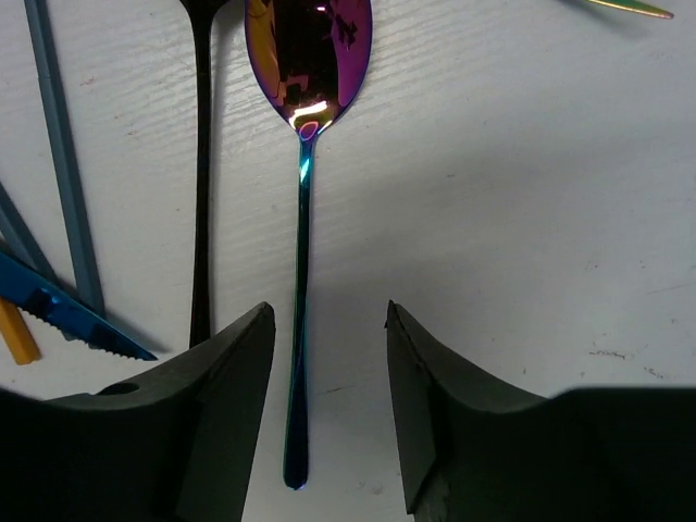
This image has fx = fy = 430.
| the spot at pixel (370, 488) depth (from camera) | 7.8 in |
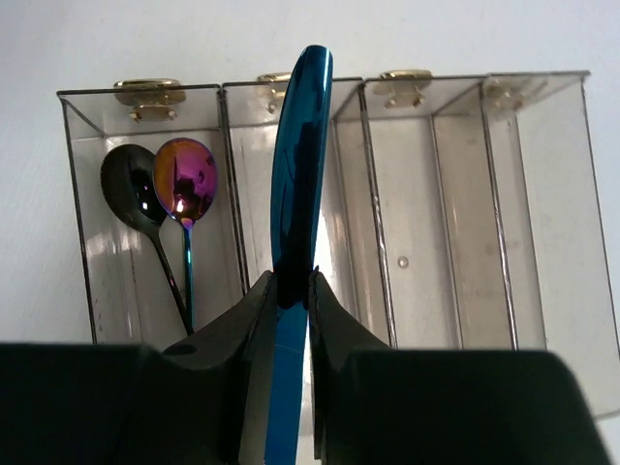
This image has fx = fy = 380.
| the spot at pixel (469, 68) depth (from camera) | 11.9 in |
